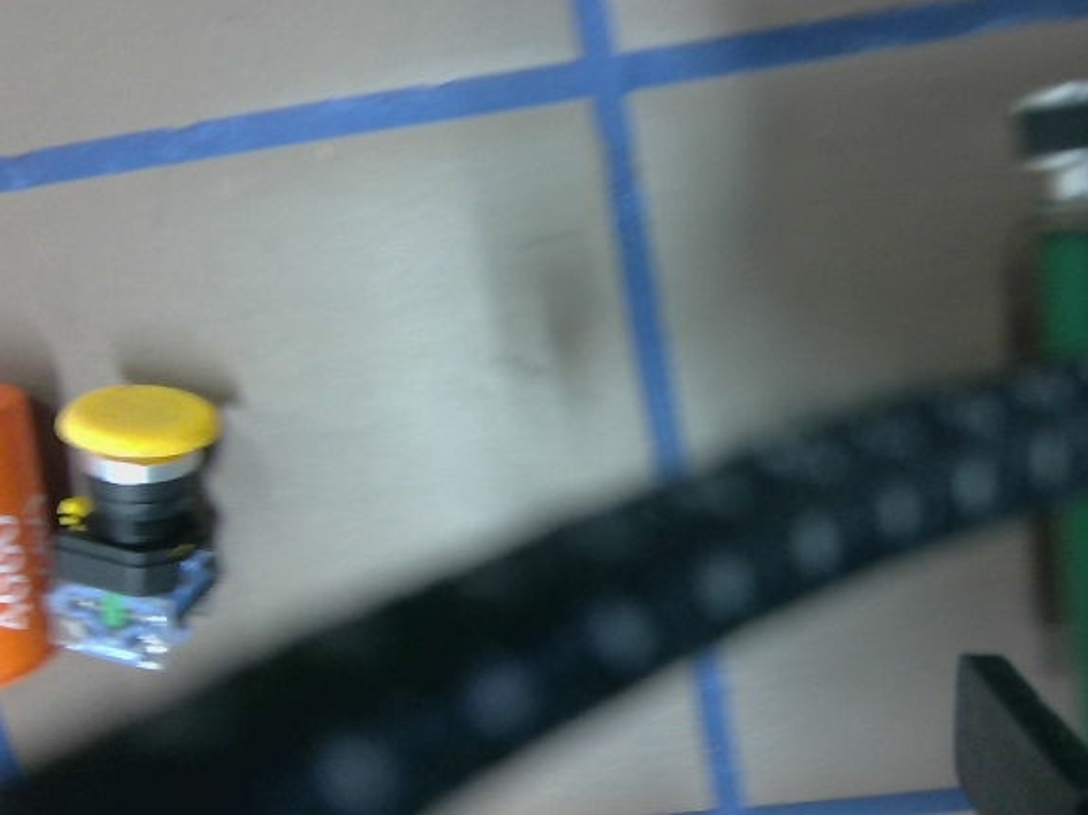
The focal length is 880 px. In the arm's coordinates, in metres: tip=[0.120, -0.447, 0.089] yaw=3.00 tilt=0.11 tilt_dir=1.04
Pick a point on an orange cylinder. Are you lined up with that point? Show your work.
Orange cylinder: pixel (23, 493)
Where the gripper would land: (670, 484)
Error right in the image ≈ -0.186 m
Error up in the image ≈ 0.005 m
Image right, in the arm's axes = (cos(yaw), sin(yaw)) = (cos(3.00), sin(3.00)) = (-0.990, 0.141)
Image up, in the arm's axes = (-sin(yaw), cos(yaw)) = (-0.141, -0.990)
Move = error right · image right + error up · image up = -0.186 · (-0.990, 0.141) + 0.005 · (-0.141, -0.990) = (0.183, -0.031) m
Target = tip + move = (0.120, -0.447) + (0.183, -0.031) = (0.303, -0.478) m
Length of the move = √(0.183² + (-0.031)²) = 0.186 m
Lined up (within 0.02 m)? 0.186 ≥ 0.02, so no
